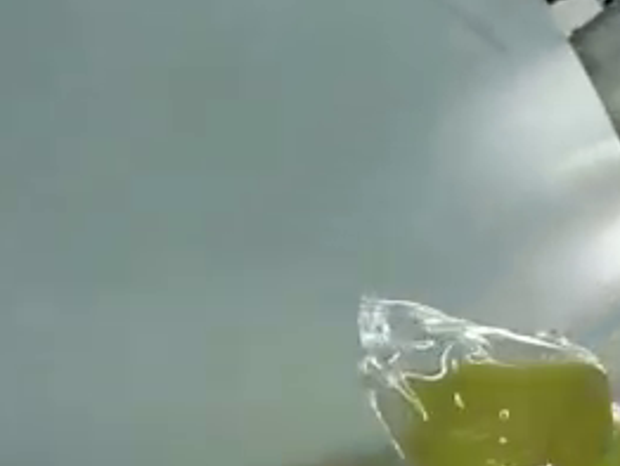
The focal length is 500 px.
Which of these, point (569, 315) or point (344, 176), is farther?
point (569, 315)

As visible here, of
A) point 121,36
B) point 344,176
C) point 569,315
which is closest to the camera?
point 121,36

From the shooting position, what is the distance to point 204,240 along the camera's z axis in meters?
0.172

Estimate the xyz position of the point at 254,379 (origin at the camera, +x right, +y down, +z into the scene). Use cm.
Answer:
(-2.0, 4.6, 15.8)

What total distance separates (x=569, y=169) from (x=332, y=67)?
1.067ft

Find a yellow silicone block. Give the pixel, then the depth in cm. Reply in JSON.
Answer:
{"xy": [528, 441], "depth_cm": 9.9}

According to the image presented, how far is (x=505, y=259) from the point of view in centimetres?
29.4

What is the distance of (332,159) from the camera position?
23.2 cm

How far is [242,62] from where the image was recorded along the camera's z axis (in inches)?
8.67

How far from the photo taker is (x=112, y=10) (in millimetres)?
183

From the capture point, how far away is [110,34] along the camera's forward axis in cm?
17.9

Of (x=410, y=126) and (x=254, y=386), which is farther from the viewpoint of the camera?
(x=410, y=126)

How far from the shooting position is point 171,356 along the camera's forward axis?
14.5cm

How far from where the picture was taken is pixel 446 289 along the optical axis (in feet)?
0.800

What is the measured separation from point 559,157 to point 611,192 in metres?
0.165

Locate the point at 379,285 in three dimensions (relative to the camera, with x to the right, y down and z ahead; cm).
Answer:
(3.0, 2.3, 21.5)

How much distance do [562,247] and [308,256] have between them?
261mm
